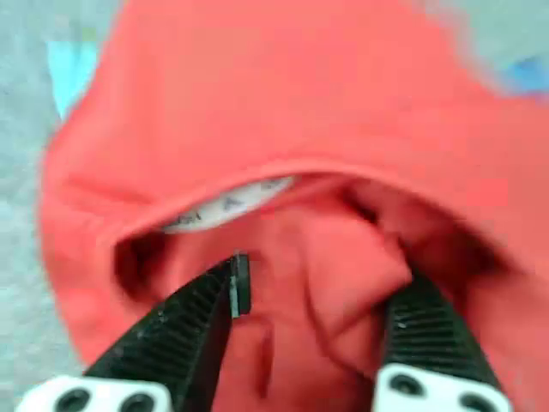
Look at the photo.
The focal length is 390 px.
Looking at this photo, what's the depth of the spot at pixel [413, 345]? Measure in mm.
The spot at pixel [413, 345] sits about 87 mm away.
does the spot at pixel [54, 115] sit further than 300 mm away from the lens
No.
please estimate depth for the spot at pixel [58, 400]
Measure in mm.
It's roughly 70 mm from the lens.
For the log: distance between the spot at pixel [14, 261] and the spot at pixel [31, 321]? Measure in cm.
Estimated: 3 cm.
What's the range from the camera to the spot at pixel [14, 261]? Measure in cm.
Around 19 cm.
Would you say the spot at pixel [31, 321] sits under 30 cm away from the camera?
Yes.
